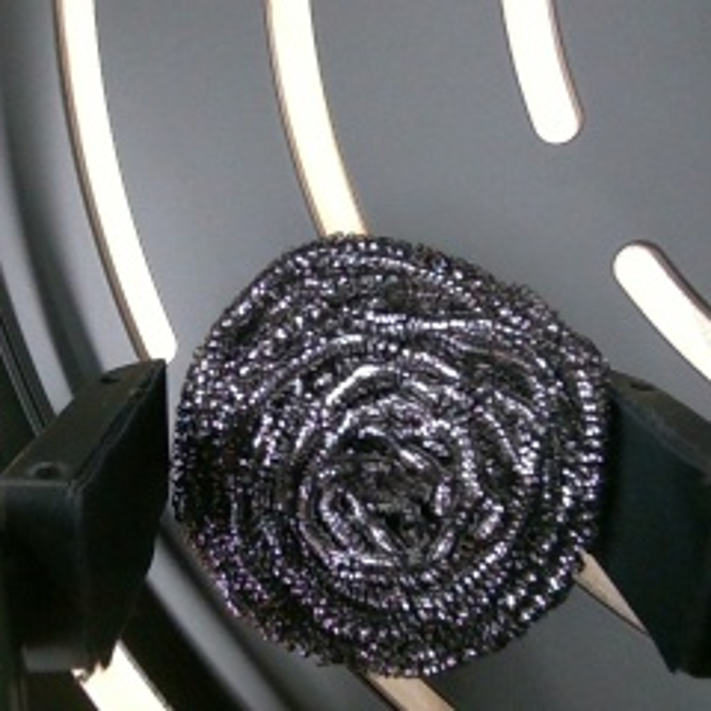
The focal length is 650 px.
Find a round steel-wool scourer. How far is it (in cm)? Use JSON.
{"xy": [392, 422], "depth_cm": 6.7}
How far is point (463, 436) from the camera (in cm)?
6.7
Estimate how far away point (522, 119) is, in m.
0.11
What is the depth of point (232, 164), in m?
0.12
